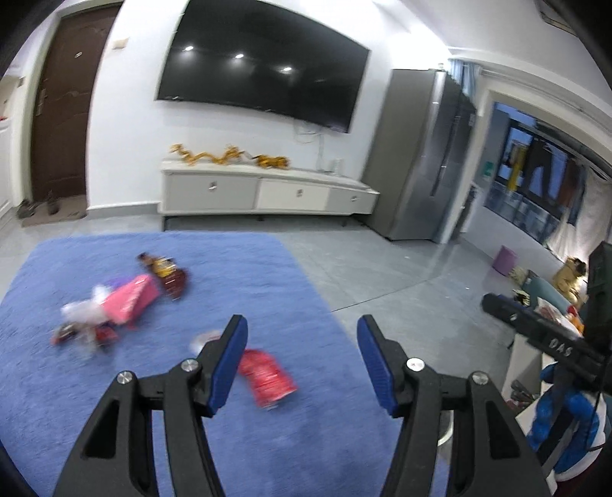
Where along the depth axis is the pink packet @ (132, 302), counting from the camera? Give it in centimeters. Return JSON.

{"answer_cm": 22}

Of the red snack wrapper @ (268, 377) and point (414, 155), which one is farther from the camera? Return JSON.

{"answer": "point (414, 155)"}

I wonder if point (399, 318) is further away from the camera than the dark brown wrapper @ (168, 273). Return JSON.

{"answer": true}

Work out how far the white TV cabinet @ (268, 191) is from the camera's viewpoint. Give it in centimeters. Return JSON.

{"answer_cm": 158}

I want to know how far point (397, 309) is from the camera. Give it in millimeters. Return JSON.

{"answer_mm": 1250}

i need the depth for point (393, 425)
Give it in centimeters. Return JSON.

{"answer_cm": 21}

